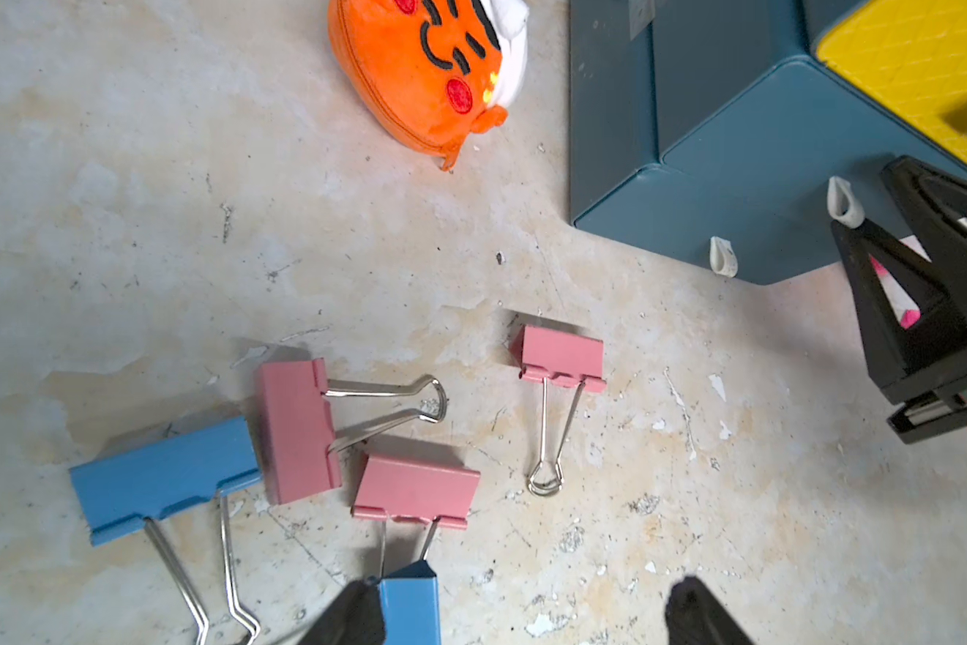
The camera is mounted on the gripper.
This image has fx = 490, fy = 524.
how far away is the blue clip at (x=167, y=477) from the camera in this shot
Answer in a sentence. -> The range from the camera to the blue clip at (x=167, y=477) is 17 centimetres.
What's the spatial distance between the pink binder clip at (x=304, y=441) and the blue clip at (x=167, y=477)? Answer in a sentence. -> The segment joining the pink binder clip at (x=304, y=441) and the blue clip at (x=167, y=477) has a length of 4 centimetres.
Would a 5.3 centimetres slot accommodate the blue clip at (x=167, y=477) widthwise? -> yes
